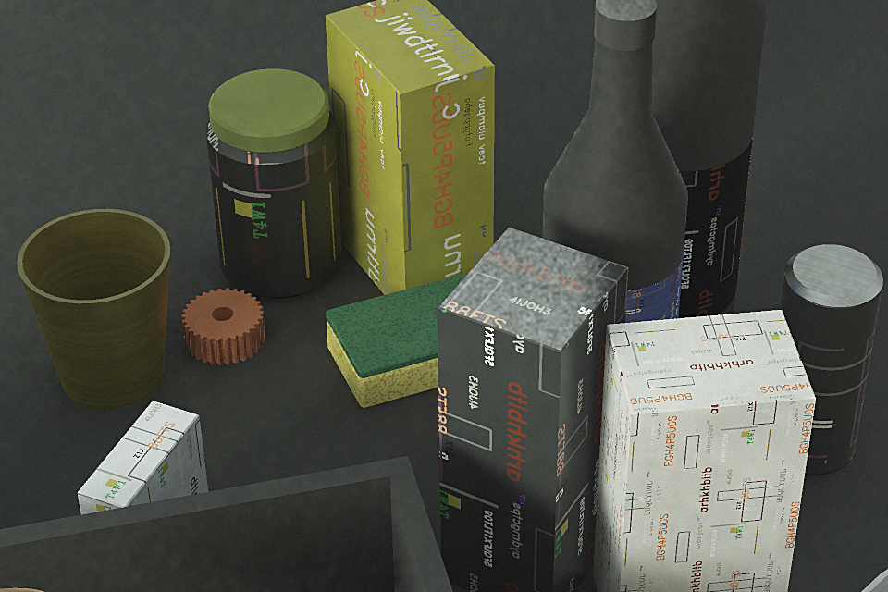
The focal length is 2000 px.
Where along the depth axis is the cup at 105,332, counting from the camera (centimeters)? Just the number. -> 114.9
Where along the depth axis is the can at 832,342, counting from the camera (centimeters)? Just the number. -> 108.1
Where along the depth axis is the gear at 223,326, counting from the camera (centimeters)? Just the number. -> 122.6
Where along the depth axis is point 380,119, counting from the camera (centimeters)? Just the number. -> 118.7
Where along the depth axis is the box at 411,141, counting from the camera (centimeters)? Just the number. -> 117.3
